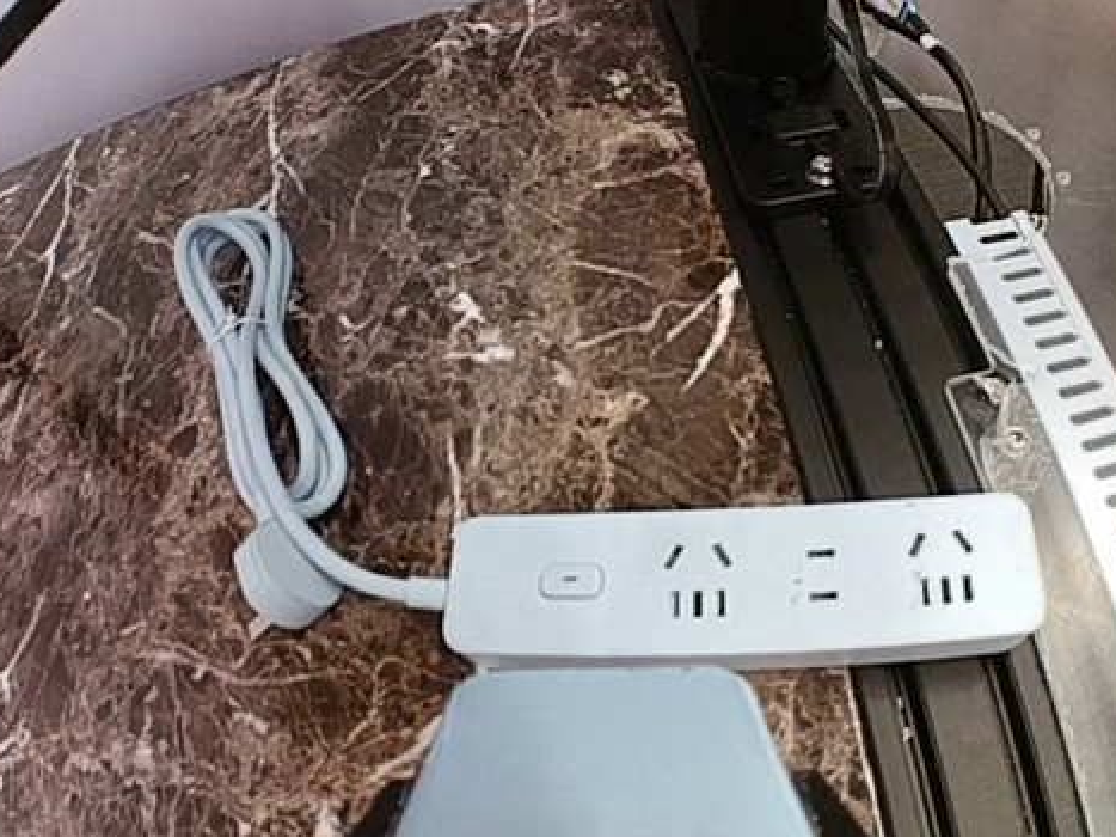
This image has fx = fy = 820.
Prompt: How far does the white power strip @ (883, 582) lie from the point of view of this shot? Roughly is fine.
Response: 8 in

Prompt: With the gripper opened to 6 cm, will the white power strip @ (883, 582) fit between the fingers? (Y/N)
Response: Y

